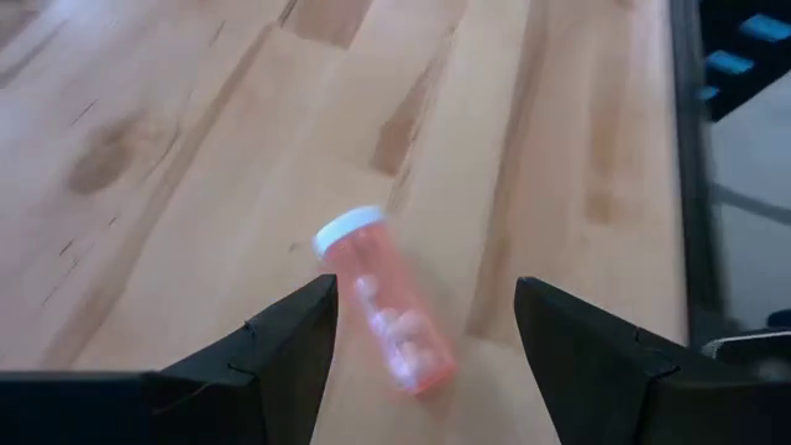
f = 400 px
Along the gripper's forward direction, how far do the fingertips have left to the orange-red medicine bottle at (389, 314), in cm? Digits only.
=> 3.1
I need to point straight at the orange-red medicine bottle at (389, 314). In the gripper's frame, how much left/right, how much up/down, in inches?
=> 0.5 left; 1.0 down
